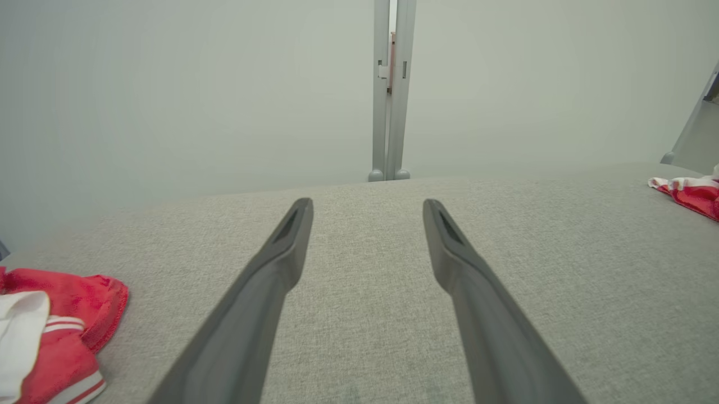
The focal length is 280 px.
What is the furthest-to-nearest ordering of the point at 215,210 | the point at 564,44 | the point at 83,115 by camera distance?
the point at 564,44 → the point at 83,115 → the point at 215,210

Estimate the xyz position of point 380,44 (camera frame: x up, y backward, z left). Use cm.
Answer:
(30.7, -56.7, -4.3)

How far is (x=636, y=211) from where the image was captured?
1.057ft

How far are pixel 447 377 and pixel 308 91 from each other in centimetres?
56.4

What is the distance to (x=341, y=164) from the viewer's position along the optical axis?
0.691 m

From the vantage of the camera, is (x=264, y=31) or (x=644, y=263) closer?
(x=644, y=263)

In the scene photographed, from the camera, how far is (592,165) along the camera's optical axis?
2.620 ft

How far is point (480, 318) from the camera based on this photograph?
62mm

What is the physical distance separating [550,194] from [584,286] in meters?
0.169

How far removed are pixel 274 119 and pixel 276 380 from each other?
542 millimetres

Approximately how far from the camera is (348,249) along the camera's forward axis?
263mm

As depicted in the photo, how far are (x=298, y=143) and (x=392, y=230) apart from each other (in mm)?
428

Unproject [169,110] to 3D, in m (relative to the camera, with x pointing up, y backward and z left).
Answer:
(0.172, -0.566, 0.394)

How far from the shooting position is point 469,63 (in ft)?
1.981

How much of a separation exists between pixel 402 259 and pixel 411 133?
0.476 metres

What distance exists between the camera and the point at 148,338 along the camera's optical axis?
0.189 metres

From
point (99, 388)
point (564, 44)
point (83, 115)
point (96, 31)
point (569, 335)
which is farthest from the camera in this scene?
point (564, 44)

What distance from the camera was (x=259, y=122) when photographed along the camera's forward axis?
60.9 centimetres

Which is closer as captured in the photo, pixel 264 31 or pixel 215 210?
pixel 215 210

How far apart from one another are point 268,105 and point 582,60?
0.736 meters

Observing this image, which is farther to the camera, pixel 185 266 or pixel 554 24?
pixel 554 24

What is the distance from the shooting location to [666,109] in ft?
2.429

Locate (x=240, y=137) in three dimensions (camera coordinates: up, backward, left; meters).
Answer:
(0.125, -0.617, 0.266)
